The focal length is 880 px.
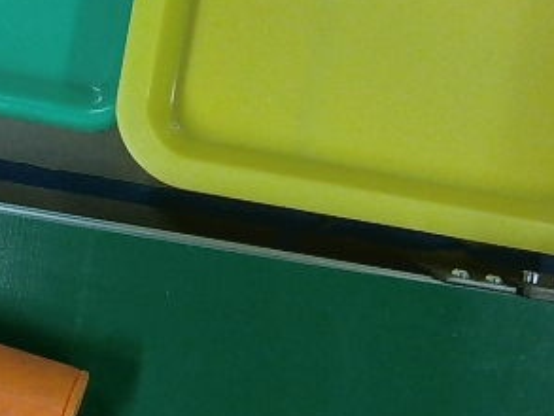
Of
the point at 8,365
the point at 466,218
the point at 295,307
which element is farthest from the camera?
the point at 466,218

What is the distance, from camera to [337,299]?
14.29 inches

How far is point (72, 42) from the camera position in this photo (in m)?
0.411

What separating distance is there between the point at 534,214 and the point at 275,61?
0.142 meters

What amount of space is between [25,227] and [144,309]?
0.058m

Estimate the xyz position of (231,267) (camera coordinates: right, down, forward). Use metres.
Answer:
(-0.018, 0.024, 0.358)

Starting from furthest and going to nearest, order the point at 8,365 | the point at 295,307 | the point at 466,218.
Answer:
the point at 466,218
the point at 295,307
the point at 8,365

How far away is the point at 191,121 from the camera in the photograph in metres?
0.417

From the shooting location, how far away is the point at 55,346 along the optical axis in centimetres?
35.7

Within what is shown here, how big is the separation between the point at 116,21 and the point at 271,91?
0.264ft

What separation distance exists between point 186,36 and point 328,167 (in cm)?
9.1

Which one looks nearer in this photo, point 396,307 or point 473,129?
point 396,307

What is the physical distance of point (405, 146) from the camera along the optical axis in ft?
1.404

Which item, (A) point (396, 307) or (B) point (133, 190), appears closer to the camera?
(A) point (396, 307)

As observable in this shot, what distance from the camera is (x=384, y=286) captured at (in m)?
0.364

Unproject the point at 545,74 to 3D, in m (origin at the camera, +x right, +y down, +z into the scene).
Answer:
(0.131, -0.065, 0.431)

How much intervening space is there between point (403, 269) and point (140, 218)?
0.419 ft

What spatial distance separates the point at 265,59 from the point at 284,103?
0.89 inches

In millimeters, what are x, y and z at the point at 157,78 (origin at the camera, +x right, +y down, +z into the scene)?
(-54, -59, 395)

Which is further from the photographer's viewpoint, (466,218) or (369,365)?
(466,218)

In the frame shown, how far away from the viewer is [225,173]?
394 millimetres

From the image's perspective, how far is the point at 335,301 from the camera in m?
0.363

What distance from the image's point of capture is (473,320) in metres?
0.368
